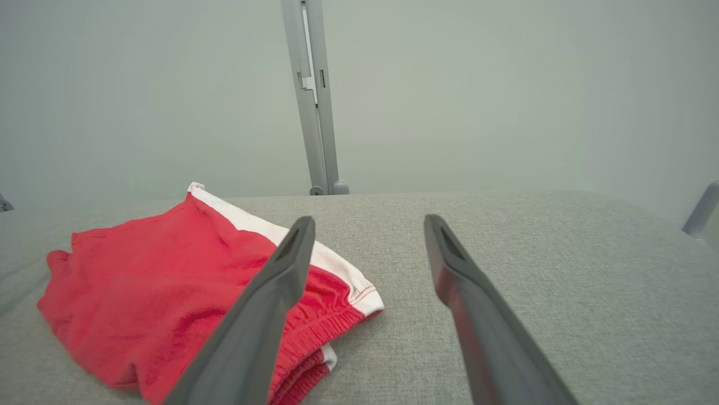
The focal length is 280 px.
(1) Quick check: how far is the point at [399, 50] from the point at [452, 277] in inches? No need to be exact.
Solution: 23 inches
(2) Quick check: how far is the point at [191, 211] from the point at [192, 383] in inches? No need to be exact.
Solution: 12 inches
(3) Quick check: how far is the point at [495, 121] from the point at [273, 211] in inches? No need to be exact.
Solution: 20 inches
